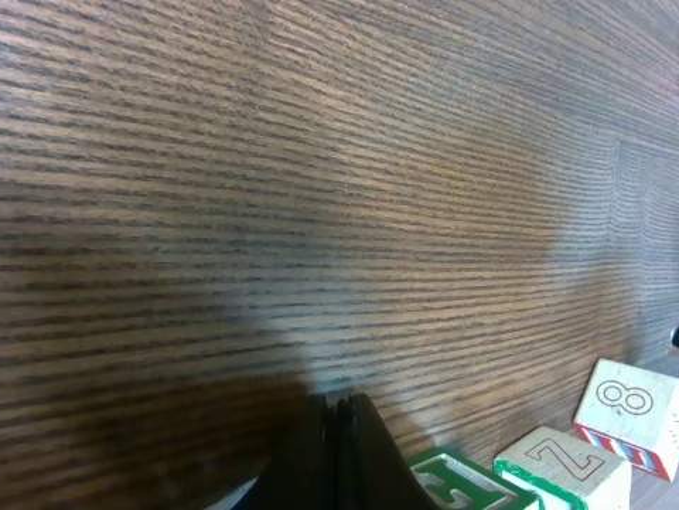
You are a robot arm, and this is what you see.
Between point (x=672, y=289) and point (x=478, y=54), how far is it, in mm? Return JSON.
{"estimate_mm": 203}
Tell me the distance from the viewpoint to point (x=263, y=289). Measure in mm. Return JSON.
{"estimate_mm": 88}
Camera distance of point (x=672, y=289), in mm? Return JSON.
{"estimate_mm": 247}
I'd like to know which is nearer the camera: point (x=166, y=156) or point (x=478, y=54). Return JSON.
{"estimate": "point (x=166, y=156)"}
